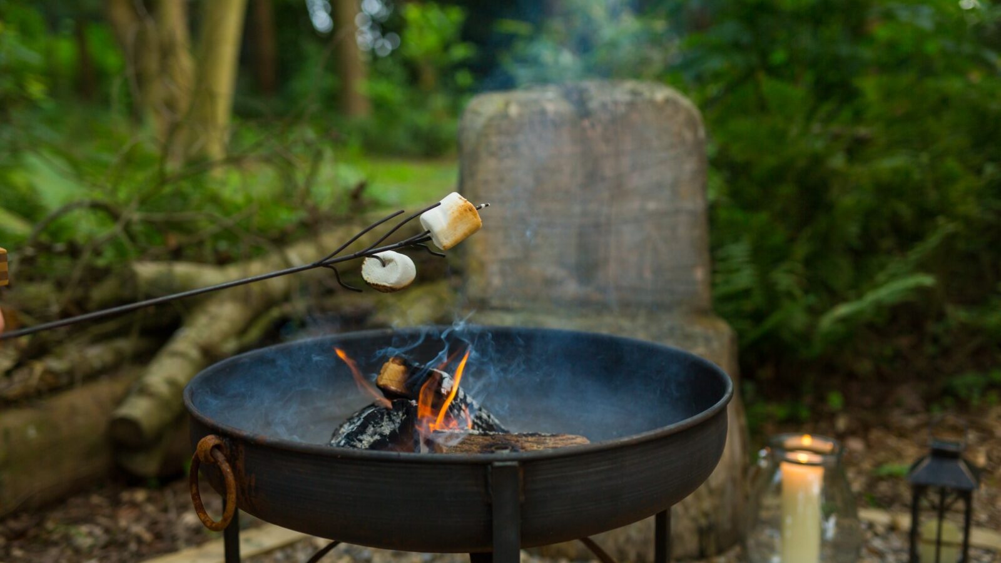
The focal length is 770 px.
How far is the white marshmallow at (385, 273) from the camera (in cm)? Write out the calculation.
Edges: (361, 271), (416, 271)
Physical span ≈ 9.0 cm
Apparent span = 416 − 361 = 55 px
Distance = focal length × physical span / apparent span = 770 × 9.0 / 55 = 126.0 cm
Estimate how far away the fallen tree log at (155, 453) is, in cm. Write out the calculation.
Edges: (115, 461), (189, 426)
Physical span ≈ 30.2 cm
Apparent span = √((189 − 115)² + (461 − 426)²) = 82 px
Distance = focal length × physical span / apparent span = 770 × 30.2 / 82 = 283.6 cm
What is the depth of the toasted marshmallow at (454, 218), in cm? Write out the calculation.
Edges: (431, 239), (477, 207)
Physical span ≈ 8.7 cm
Apparent span = √((477 − 431)² + (239 − 207)²) = 56 px
Distance = focal length × physical span / apparent span = 770 × 8.7 / 56 = 119.6 cm
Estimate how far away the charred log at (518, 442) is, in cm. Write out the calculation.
Edges: (428, 443), (589, 443)
Physical span ≈ 30.5 cm
Apparent span = 589 − 428 = 161 px
Distance = focal length × physical span / apparent span = 770 × 30.5 / 161 = 145.9 cm
